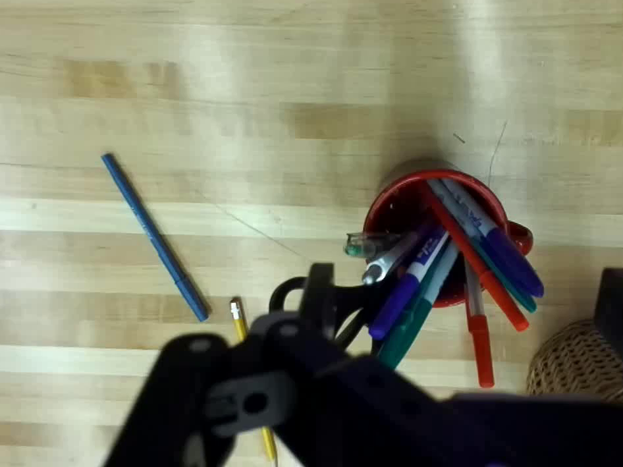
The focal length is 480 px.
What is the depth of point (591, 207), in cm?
37.3
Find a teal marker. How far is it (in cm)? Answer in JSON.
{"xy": [411, 330], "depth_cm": 29.0}
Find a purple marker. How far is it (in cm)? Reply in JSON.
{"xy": [400, 301], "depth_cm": 28.0}
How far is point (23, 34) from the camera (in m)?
0.345
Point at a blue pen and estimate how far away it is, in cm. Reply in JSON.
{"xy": [155, 238], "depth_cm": 38.2}
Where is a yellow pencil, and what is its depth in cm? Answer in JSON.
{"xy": [239, 321], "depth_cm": 40.0}
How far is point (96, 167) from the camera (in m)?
0.373
